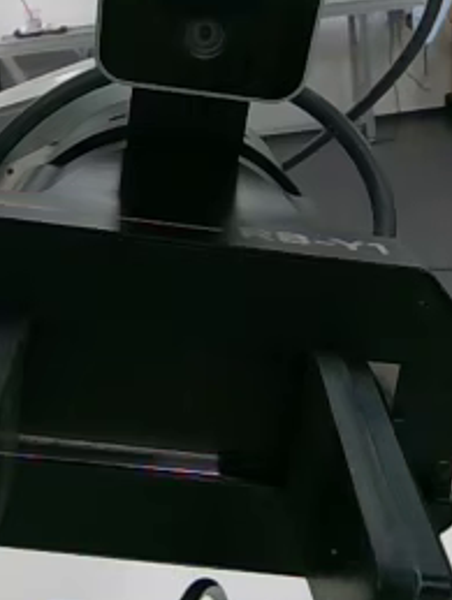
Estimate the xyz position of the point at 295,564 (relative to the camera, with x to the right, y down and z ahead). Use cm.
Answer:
(1.3, 4.8, 17.6)

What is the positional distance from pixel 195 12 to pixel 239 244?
44mm

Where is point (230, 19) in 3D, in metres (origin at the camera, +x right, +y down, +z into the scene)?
(0.001, -0.052, 0.163)

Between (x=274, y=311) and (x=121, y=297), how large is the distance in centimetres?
2.7

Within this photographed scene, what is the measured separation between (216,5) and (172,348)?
0.063 meters

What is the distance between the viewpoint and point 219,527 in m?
0.174

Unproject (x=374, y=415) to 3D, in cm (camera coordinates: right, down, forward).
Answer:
(2.3, 1.8, 14.9)

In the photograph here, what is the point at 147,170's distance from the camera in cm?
19.2

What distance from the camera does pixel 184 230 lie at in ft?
0.535

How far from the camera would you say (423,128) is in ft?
16.758

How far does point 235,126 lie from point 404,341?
6.1 cm

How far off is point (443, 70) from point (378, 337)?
5291 mm

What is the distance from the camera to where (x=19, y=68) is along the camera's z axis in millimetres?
4596

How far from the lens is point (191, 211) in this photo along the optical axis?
0.572ft

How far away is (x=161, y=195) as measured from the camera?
180 millimetres

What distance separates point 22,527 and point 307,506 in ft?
0.176

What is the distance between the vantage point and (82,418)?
0.555 ft

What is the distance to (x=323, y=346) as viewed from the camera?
0.166 metres
